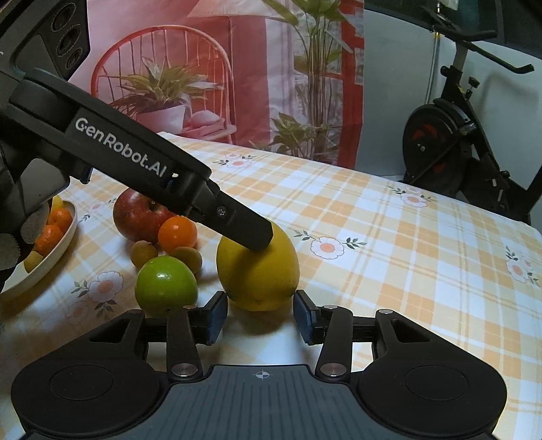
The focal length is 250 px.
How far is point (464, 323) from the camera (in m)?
0.141
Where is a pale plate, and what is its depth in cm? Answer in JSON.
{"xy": [50, 261], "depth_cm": 19.5}
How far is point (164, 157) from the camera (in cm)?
7.3
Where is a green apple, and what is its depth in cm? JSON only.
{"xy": [165, 287], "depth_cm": 14.9}
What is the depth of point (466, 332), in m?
0.135
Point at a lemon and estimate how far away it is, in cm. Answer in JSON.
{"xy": [257, 274], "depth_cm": 12.6}
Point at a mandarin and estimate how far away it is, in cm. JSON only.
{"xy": [177, 233], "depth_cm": 20.9}
